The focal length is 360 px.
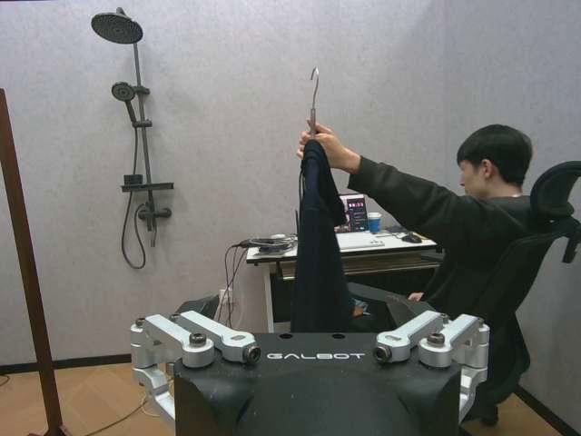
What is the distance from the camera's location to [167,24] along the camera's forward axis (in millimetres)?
2022

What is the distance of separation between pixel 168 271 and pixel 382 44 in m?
1.888

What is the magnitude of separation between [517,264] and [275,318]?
1.393 m

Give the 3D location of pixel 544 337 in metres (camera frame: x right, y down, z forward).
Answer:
(1.087, 0.496, 1.470)

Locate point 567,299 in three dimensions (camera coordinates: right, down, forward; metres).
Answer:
(1.083, 0.307, 1.343)

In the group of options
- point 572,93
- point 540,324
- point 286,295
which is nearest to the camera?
point 572,93

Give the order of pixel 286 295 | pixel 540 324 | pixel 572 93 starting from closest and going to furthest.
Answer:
pixel 572 93 → pixel 540 324 → pixel 286 295

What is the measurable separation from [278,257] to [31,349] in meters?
1.726

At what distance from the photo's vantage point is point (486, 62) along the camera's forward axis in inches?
68.48

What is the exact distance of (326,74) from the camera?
208.8 cm

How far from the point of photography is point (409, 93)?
2.146m

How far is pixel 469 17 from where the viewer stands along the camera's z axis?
1.850 metres

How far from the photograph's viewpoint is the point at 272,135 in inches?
83.91

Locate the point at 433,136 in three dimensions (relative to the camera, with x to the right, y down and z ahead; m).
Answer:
(0.917, -0.513, 2.186)

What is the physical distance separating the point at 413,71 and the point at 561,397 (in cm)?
179.7

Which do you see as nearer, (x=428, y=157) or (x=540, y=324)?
(x=540, y=324)

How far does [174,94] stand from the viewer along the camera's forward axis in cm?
207.1

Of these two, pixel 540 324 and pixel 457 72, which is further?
pixel 457 72

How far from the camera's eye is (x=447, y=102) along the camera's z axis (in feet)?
6.998

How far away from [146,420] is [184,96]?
1741 mm

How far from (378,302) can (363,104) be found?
140.7 centimetres

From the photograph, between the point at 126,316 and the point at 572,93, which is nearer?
the point at 572,93

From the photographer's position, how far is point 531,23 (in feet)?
4.721
